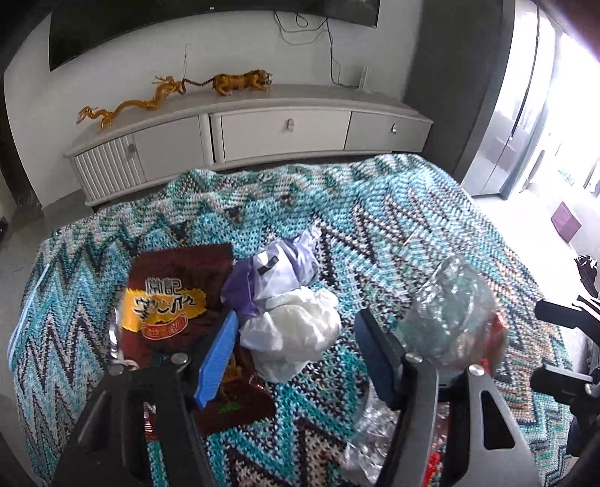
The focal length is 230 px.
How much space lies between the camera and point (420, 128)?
103.0 cm

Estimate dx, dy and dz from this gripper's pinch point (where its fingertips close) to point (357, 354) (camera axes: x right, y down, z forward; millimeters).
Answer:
(38, 29, 1)

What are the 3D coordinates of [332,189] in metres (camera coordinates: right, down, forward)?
(0.032, -0.057, 0.201)

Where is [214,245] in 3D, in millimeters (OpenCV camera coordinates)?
(-53, -5, 143)

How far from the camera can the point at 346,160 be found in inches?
45.22

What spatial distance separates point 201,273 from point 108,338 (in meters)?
0.089

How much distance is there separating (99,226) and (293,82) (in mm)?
1142

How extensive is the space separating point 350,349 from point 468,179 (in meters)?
1.370

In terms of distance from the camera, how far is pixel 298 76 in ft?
2.972

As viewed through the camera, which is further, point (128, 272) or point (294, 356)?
point (128, 272)

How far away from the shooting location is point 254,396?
0.099m

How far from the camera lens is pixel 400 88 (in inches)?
43.06

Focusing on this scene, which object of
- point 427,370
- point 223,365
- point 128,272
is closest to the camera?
point 427,370

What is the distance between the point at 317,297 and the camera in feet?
0.406

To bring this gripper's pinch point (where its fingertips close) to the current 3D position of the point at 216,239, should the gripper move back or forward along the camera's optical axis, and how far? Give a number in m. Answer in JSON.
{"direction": "forward", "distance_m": 0.038}

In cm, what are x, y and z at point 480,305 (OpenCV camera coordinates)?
(13.2, 3.8, 12.2)

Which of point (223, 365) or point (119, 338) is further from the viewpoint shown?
point (119, 338)

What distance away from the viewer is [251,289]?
11.9 cm

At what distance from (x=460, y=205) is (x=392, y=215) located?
5.18 inches

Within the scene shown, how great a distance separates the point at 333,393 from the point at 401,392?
0.215 feet

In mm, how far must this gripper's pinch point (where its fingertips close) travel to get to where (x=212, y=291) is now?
52

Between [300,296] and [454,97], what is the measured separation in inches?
55.55

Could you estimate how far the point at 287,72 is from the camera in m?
0.871

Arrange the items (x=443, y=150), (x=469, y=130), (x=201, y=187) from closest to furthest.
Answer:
(x=201, y=187)
(x=469, y=130)
(x=443, y=150)

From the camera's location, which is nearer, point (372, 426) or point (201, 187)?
point (372, 426)

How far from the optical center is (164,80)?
0.623 metres

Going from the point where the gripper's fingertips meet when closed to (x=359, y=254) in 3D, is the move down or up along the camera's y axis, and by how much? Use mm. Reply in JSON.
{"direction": "up", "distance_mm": 34}
